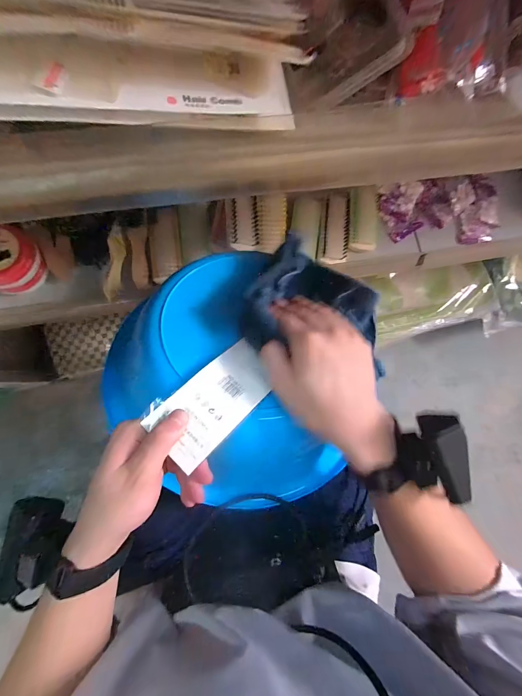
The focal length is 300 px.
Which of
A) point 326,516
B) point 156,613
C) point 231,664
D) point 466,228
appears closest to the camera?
point 231,664

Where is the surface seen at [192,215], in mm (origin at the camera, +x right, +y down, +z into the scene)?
(-120, -230, 519)

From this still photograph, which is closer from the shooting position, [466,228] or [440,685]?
[440,685]

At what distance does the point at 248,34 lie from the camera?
0.645 ft

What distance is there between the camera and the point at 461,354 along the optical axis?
1.033 m

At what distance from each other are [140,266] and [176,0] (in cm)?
36.6

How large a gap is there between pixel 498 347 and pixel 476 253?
1.222ft

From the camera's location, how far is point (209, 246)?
0.529 metres

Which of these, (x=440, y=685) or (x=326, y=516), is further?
(x=326, y=516)

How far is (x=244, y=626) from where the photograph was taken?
265 mm

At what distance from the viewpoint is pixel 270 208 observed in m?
0.505

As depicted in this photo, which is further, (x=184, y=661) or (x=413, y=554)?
(x=413, y=554)

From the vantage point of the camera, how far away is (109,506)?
22.2cm

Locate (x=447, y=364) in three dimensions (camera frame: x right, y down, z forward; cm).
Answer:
(65.5, 5.9, 104.9)

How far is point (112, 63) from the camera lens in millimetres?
175

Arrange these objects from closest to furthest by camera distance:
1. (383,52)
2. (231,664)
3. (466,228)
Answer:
(383,52)
(231,664)
(466,228)

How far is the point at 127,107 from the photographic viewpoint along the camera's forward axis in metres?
0.185

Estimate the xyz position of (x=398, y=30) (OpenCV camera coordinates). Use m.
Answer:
(0.090, -0.208, 0.195)

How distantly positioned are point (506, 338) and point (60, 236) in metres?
1.288

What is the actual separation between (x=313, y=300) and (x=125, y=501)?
255 mm

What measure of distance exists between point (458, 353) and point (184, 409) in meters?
1.080

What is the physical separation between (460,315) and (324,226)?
653 mm

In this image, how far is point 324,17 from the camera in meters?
0.203
